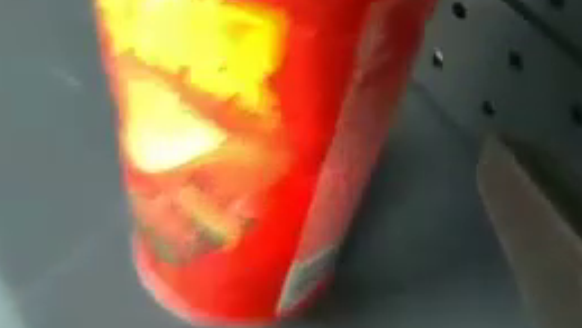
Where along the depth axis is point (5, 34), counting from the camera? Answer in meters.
0.309 meters
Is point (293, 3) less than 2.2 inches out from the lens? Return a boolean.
false
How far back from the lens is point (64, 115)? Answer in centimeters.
29.0 centimeters
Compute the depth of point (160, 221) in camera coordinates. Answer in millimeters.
195 millimeters
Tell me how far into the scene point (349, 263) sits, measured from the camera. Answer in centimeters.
27.4 centimeters
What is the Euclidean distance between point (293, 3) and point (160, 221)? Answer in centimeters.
9.0 centimeters
